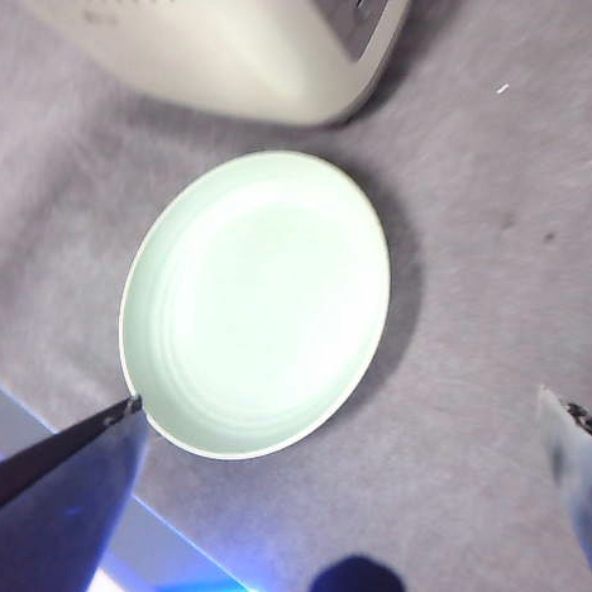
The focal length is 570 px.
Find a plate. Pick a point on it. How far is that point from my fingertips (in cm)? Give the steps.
Where the fingertips would meet: at (347, 411), depth ≈ 13.4 cm
Plate: at (256, 305), depth ≈ 37.9 cm
Forward = object depth - fingertip depth = 37.9 - 13.4 = 24.5 cm
Right of the fingertips ≈ -6.1 cm
Down from the fingertips ≈ -2.3 cm
Total distance = √(forward² + right² + down²) = √(24.5² + (-6.1)² + (-2.3)²) = 25.4 cm
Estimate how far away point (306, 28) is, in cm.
30.3
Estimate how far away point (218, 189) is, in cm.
39.9
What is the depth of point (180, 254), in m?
0.408
